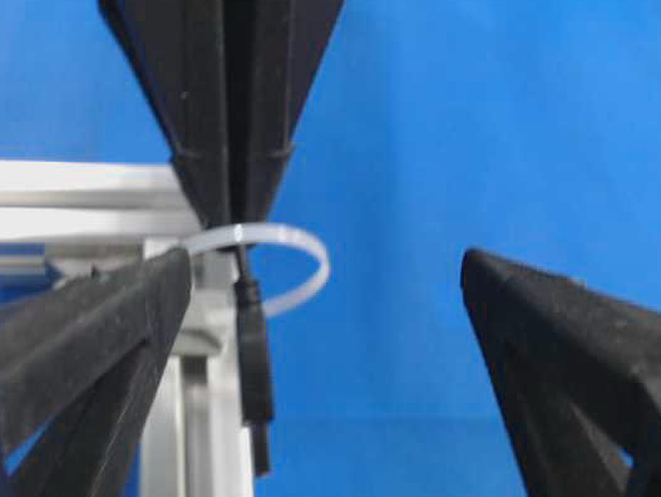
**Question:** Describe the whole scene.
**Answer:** Black gripper parts reach in from the top and both sides of a slightly blurry close-up. Near the tips of the upper ones are a thin white loop and a slim black piece hanging down. Silvery metal bars run along the left side, and the background is bright blue.

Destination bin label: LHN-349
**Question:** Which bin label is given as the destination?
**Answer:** The destination bin label is LHN-349.

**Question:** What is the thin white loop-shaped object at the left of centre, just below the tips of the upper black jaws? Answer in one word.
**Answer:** Tie

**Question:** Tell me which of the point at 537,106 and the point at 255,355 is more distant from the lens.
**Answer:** point at 537,106

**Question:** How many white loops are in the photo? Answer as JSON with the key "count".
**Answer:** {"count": 1}

